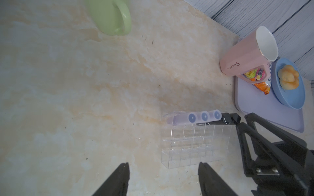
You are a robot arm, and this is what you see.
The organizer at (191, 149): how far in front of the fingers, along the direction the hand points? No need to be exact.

Approx. 5 inches.

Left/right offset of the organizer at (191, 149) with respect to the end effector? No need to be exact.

Around 3 inches right.

